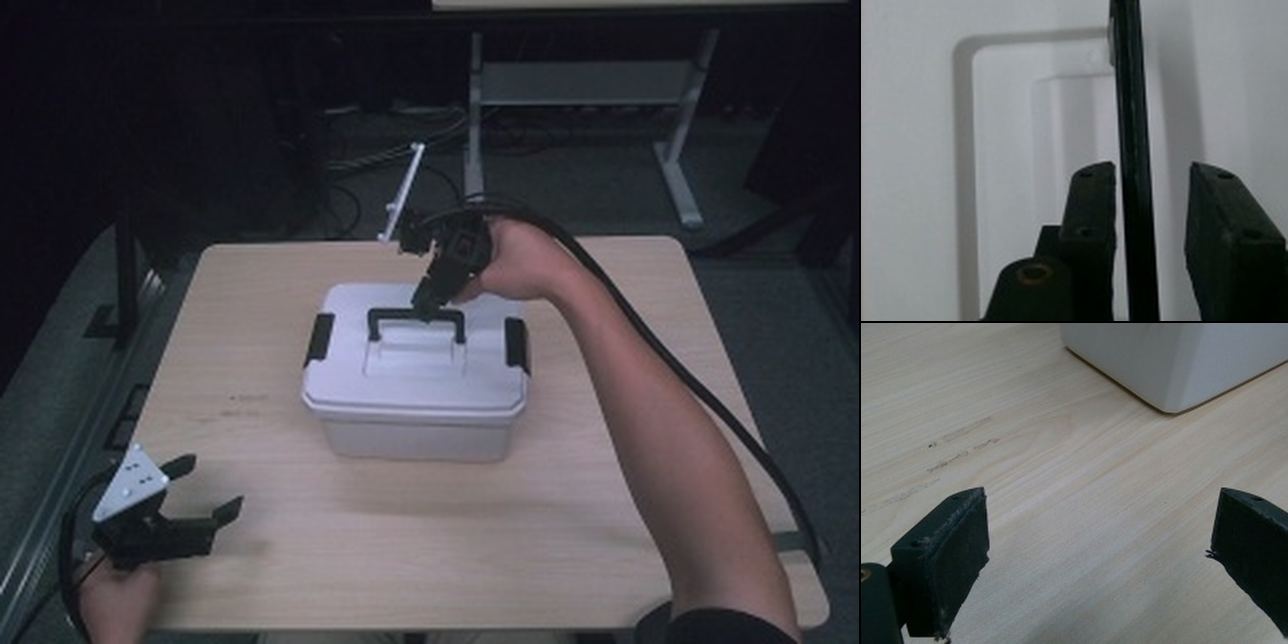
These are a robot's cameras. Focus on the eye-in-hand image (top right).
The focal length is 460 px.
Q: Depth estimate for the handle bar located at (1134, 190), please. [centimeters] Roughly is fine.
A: Approx. 9 cm
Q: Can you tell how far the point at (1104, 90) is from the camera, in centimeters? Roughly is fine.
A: Approx. 14 cm
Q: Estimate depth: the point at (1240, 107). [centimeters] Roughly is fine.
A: Approx. 13 cm
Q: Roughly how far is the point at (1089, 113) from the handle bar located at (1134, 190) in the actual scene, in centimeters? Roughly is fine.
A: Approx. 6 cm
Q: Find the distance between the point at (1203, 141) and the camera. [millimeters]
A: Approx. 134 mm
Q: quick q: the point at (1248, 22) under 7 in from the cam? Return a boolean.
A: True
